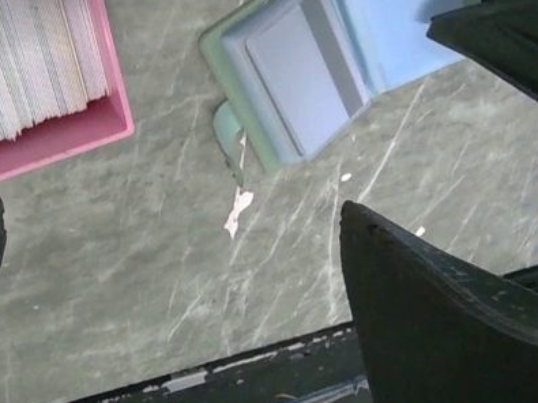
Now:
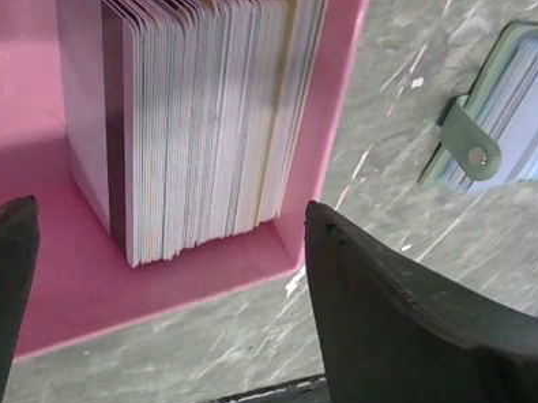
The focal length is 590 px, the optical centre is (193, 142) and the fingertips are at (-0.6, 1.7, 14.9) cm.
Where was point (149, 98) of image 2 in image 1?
out of view
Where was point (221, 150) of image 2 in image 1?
[16, 19]
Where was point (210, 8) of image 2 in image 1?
out of view
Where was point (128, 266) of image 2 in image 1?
out of view
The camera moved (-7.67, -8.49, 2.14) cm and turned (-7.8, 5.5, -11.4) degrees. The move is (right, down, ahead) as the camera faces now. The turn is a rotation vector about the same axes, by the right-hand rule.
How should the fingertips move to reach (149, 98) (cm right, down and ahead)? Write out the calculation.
In image 1: out of view, so can't triangulate
Estimated depth: about 14.8 cm
Right of the camera = (x - centre x) * depth / focal length = (149 - 193) * 14.8 / 590 = -1.1 cm
Down from the camera = (y - centre y) * depth / focal length = (98 - 142) * 14.8 / 590 = -1.1 cm
From the fingertips = (right, down, depth) - fingertips = (-1.1, -1.1, 14.8) - (-0.6, 1.7, 14.9) = (-0.5, -2.8, -0.1) cm
Between the fingers? no
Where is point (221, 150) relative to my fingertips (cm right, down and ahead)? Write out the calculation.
In image 1: (16, 19)
Lens distortion: small
Without the rotation = (16, 19) rotated by (7.8, -5.5, 11.4) degrees = (-18, -115)
Parallax in y = -115 - 150 = -265 px
Pixels from centre = -115 - 142 = -257 px
Depth = (focal length * move down - pixels from centre * move ahead) / parallax = (590 * (-8.49) - (-257) * 2.14) / (-265) = (-5009.1 - (-549.98)) / (-265) = -4459.12 / (-265) = 16.8 cm
Right of the camera = (x - centre x) * depth / focal length = (221 - 193) * 16.8 / 590 = 0.8 cm
Down from the camera = (y - centre y) * depth / focal length = (150 - 142) * 16.8 / 590 = 0.2 cm
From the fingertips = (right, down, depth) - fingertips = (0.8, 0.2, 16.8) - (-0.6, 1.7, 14.9) = (1.4, -1.5, 1.9) cm
Between the fingers? no
